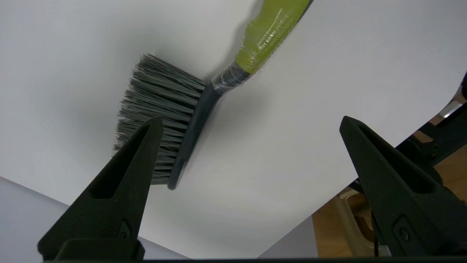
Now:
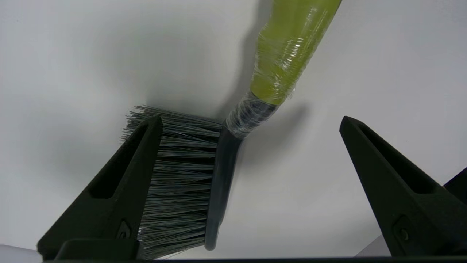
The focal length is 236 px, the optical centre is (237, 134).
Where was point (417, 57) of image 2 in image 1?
[348, 71]
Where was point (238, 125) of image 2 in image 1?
[220, 82]
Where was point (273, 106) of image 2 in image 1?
[247, 73]
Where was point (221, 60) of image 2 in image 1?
[219, 37]
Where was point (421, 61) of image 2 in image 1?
[350, 74]
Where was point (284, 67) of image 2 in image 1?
[260, 47]
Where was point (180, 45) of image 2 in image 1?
[193, 17]
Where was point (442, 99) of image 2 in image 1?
[361, 106]
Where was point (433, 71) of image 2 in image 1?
[357, 84]
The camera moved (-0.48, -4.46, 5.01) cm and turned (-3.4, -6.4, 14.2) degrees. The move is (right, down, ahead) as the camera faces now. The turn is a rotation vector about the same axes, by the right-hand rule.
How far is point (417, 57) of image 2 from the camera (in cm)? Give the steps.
In image 1: (348, 71)
Lens distortion: small
Without the rotation = (348, 71) rotated by (3.4, 6.4, -14.2) degrees = (362, 21)
Parallax in x = 362 - 417 = -55 px
Pixels from centre = 362 - 237 = 125 px
Depth = (focal length * move right - pixels from centre * move ahead) / parallax = (236 * (-0.48) - 125 * 5.01) / (-55) = (-113.28 - 626.25) / (-55) = -739.53 / (-55) = 13.4 cm
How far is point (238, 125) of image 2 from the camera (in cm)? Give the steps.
In image 1: (220, 82)
Lens distortion: small
Without the rotation = (220, 82) rotated by (3.4, 6.4, -14.2) degrees = (232, 70)
Parallax in y = 70 - 125 = -55 px
Pixels from centre = 70 - 134 = -64 px
Depth = (focal length * move down - pixels from centre * move ahead) / parallax = (236 * (-4.46) - (-64) * 5.01) / (-55) = (-1052.56 - (-320.64)) / (-55) = -731.92 / (-55) = 13.3 cm
